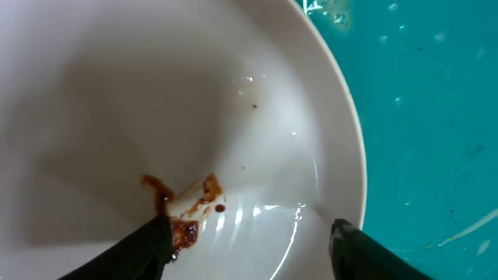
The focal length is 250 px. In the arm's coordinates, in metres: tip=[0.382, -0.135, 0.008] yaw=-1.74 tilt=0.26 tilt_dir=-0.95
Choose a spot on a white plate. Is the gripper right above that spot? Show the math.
White plate: pixel (194, 101)
Where the gripper would land: (243, 216)
Offset right in the picture ≈ -0.018 m
Offset up in the picture ≈ 0.047 m
Picture right, in the arm's axes = (cos(yaw), sin(yaw)) = (cos(-1.74), sin(-1.74)) = (-0.168, -0.986)
Picture up, in the arm's axes = (-sin(yaw), cos(yaw)) = (0.986, -0.168)
Move = offset right × picture right + offset up × picture up = -0.018 × (-0.168, -0.986) + 0.047 × (0.986, -0.168) = (0.049, 0.010) m
Target = tip + move = (0.382, -0.135) + (0.049, 0.010) = (0.431, -0.125) m
Length of the move = √(0.049² + 0.010²) = 0.050 m
Lined up (within 0.02 m)? 0.050 ≥ 0.02, so no
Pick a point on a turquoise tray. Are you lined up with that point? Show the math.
Turquoise tray: pixel (436, 117)
Where the gripper would land: (243, 216)
Offset right in the picture ≈ 0.086 m
Offset up in the picture ≈ 0.039 m
Picture right, in the arm's axes = (cos(yaw), sin(yaw)) = (cos(-1.74), sin(-1.74)) = (-0.168, -0.986)
Picture up, in the arm's axes = (-sin(yaw), cos(yaw)) = (0.986, -0.168)
Move = offset right × picture right + offset up × picture up = 0.086 × (-0.168, -0.986) + 0.039 × (0.986, -0.168) = (0.024, -0.091) m
Target = tip + move = (0.382, -0.135) + (0.024, -0.091) = (0.406, -0.226) m
Length of the move = √(0.024² + (-0.091)²) = 0.094 m
Lined up (within 0.02 m)? 0.094 ≥ 0.02, so no
